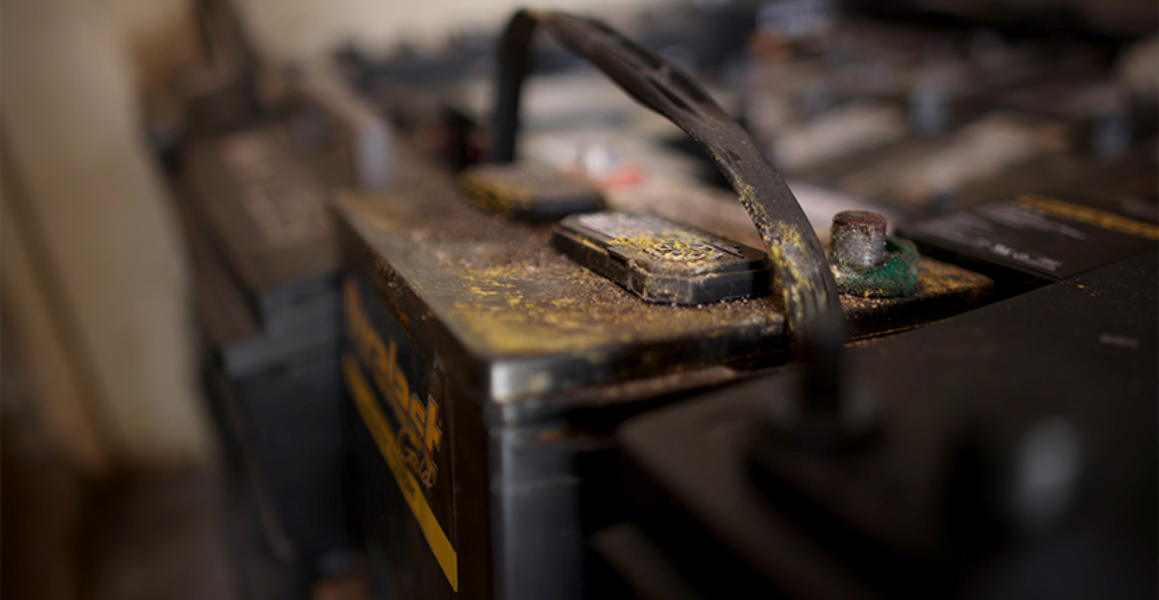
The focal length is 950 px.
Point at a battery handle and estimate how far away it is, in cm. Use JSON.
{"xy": [710, 134], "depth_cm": 29.9}
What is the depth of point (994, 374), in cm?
24.7
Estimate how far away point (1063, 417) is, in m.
0.230
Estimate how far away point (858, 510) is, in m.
0.208
